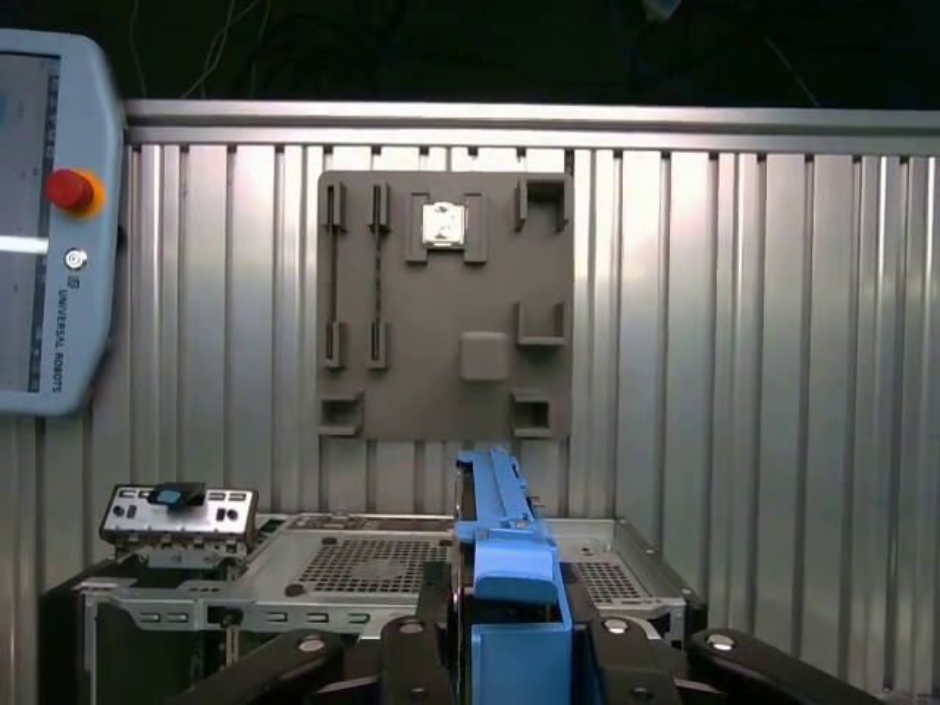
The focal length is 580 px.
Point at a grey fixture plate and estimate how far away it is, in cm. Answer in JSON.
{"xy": [441, 295], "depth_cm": 46.7}
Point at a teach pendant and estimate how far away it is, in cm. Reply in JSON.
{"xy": [46, 221], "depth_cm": 44.2}
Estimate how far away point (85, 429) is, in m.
0.479
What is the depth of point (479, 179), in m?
0.464
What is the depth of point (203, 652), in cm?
46.4
